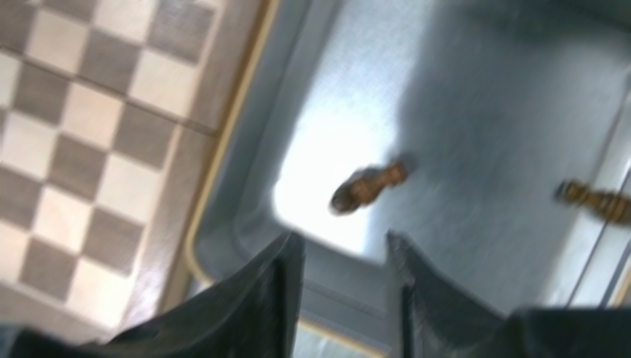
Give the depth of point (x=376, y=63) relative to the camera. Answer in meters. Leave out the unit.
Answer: 0.255
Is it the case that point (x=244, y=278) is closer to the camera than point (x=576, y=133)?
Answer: Yes
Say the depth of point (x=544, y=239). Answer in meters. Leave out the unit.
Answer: 0.244
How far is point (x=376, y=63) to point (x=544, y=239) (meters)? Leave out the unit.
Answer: 0.125
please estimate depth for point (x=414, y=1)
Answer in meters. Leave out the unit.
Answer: 0.248
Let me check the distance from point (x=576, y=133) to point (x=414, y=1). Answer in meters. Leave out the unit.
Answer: 0.105
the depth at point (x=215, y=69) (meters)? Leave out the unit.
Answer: 0.251
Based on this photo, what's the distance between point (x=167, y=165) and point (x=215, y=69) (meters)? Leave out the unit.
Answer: 0.055
